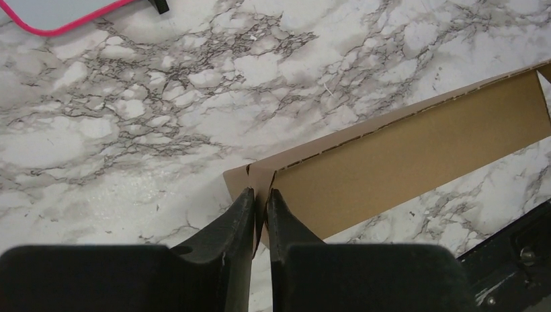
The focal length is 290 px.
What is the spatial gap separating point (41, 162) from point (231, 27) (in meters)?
0.26

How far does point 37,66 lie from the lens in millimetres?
311

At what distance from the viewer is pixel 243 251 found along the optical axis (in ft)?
0.30

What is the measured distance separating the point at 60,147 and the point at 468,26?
60.8cm

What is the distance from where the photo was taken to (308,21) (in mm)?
400

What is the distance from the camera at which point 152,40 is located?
0.34m

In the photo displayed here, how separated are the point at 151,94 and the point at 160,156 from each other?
0.07m

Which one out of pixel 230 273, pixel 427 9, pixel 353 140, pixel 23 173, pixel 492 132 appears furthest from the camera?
pixel 427 9

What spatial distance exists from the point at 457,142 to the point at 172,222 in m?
0.29

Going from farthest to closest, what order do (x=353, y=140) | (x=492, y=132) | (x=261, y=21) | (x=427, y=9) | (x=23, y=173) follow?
(x=427, y=9) → (x=261, y=21) → (x=23, y=173) → (x=492, y=132) → (x=353, y=140)

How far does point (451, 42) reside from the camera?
1.519ft

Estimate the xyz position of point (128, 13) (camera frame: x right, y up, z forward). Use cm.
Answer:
(-17.3, 16.7, 33.9)

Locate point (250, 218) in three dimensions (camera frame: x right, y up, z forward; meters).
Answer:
(-0.010, -0.024, 0.112)

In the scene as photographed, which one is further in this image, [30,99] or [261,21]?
[261,21]

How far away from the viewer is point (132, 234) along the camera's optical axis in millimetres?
321

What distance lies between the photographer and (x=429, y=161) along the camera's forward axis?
0.681ft

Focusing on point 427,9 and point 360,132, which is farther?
point 427,9

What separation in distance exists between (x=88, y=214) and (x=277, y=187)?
247mm

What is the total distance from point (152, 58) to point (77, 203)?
18.2 centimetres

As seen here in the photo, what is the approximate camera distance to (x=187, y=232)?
336mm

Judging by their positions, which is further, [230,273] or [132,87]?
[132,87]

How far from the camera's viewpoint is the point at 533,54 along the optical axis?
1.671 feet

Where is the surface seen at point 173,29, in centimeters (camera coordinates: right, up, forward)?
(-12.4, 15.3, 35.1)
